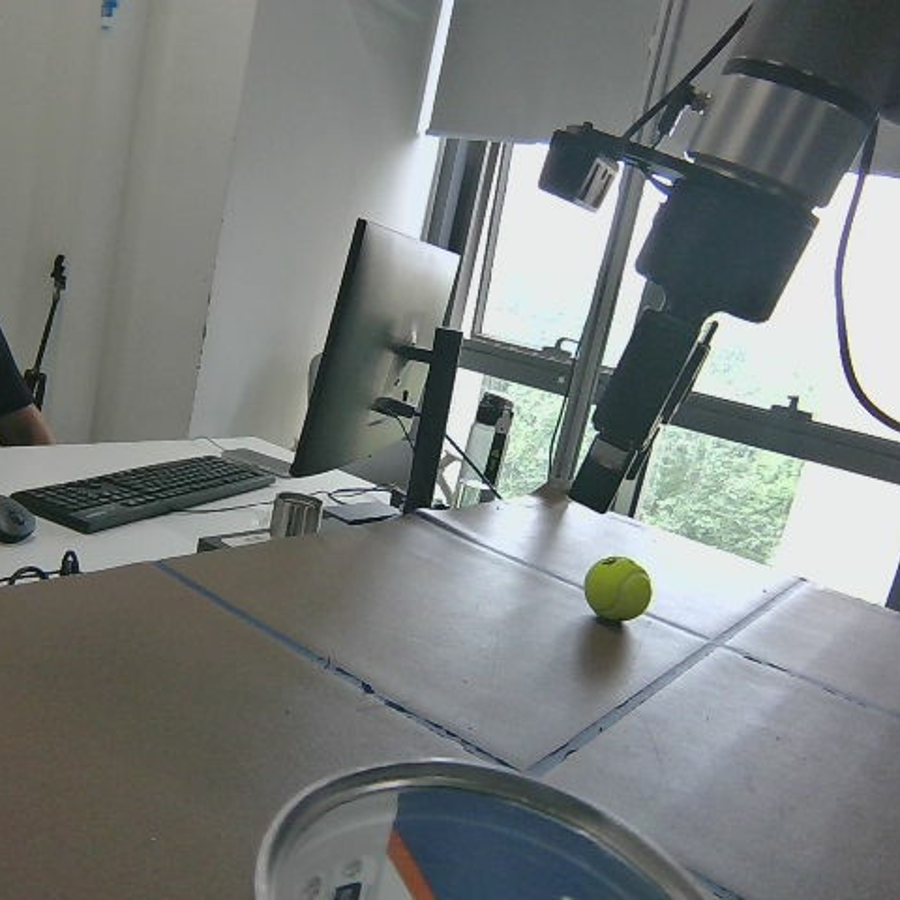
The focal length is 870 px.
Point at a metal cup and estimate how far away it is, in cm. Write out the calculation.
Location: (295, 510)
Edges: (273, 513), (319, 520)
Size in pixels = √((319 − 273)² + (520 − 513)²) = 47 px
True size ≈ 5.4 cm
Depth = focal length × true size ÷ size in pixels = 870 × 5.4 ÷ 47 = 100.0 cm
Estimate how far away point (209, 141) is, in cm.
237.4
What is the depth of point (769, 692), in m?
0.787
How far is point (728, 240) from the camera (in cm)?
40.2
